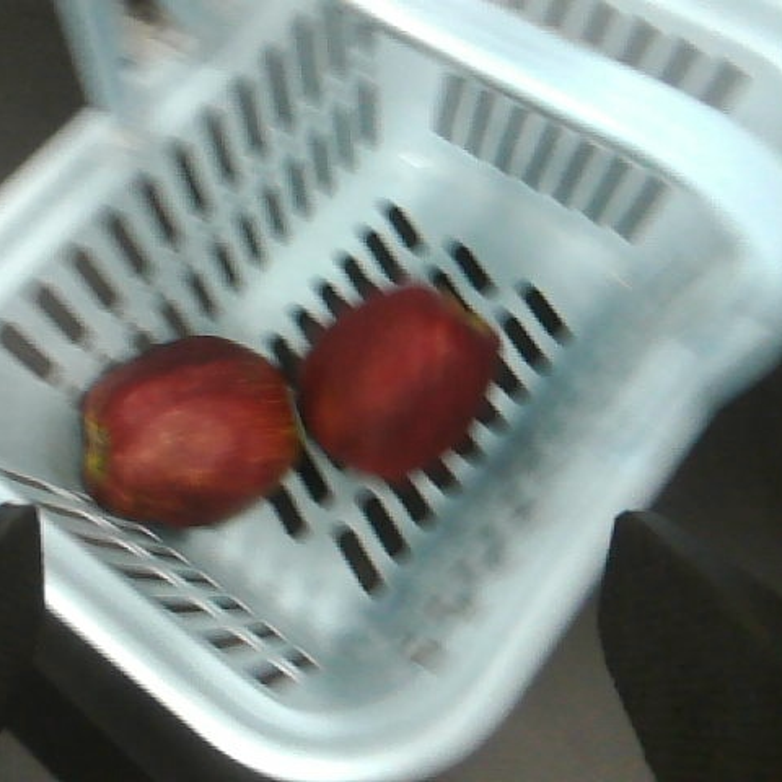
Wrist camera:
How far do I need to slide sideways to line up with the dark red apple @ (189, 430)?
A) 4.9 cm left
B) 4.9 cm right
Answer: A
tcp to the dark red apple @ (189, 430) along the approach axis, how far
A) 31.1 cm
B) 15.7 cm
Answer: B
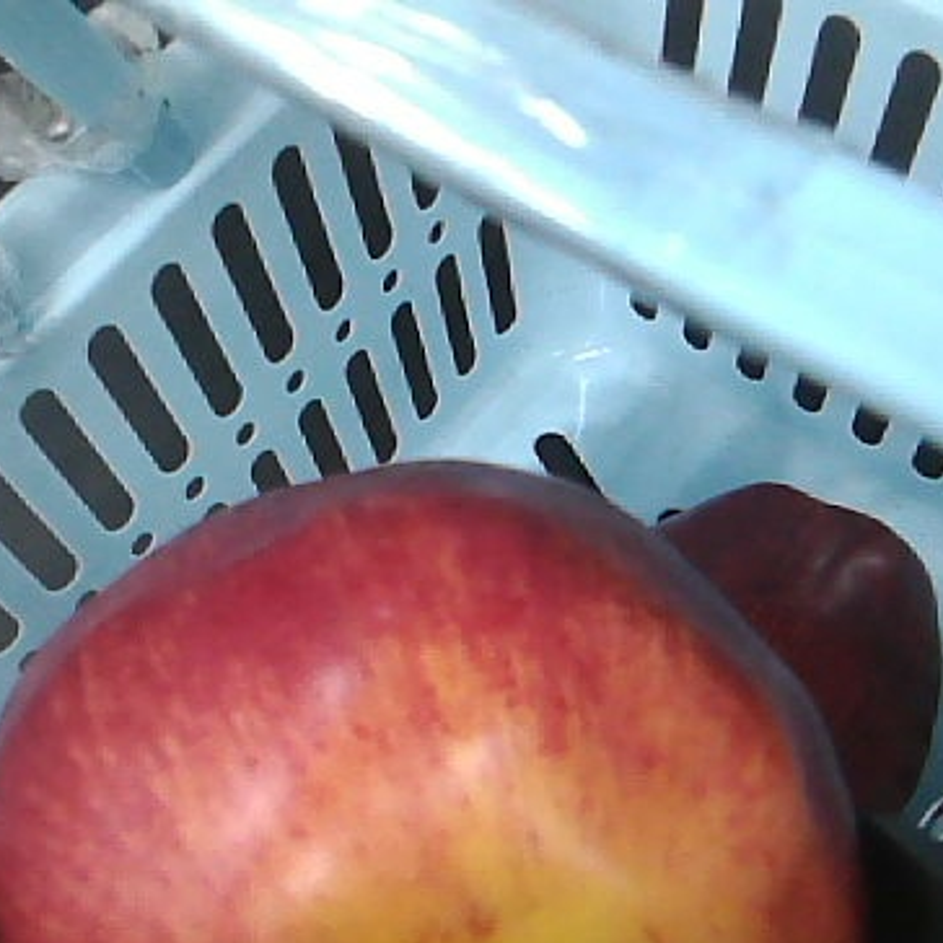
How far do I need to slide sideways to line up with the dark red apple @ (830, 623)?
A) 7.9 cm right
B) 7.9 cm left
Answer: A
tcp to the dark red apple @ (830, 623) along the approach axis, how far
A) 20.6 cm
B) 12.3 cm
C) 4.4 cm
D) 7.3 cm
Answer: B
